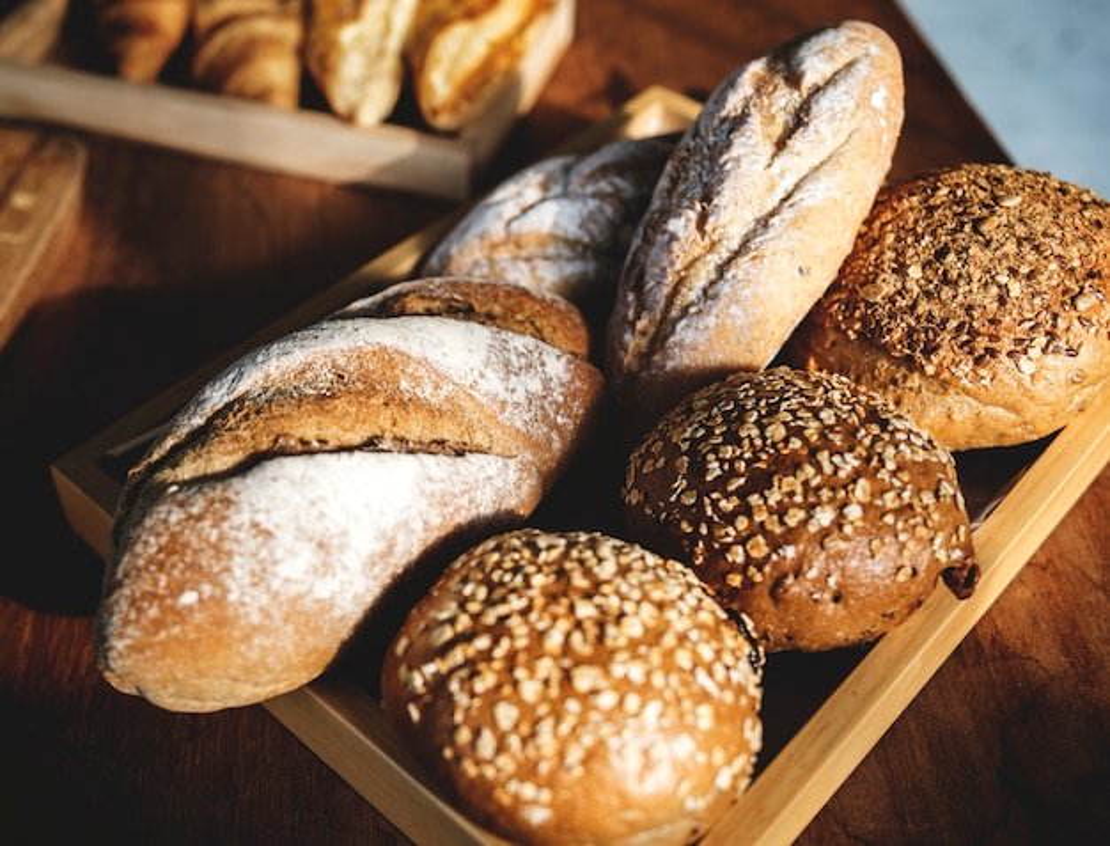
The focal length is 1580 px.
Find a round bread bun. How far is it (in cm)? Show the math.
Position in the image: (804, 506)
Endpoints: (637, 449), (974, 570)
Size in pixels = sqrt((974 - 637)**2 + (570 - 449)**2) = 358 px
Actual size ~ 10.5 cm
Depth = focal length * actual size / size in pixels = 1580 * 10.5 / 358 = 46.3 cm
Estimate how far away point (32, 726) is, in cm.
48.7
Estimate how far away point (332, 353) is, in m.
0.487
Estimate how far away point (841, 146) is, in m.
0.534
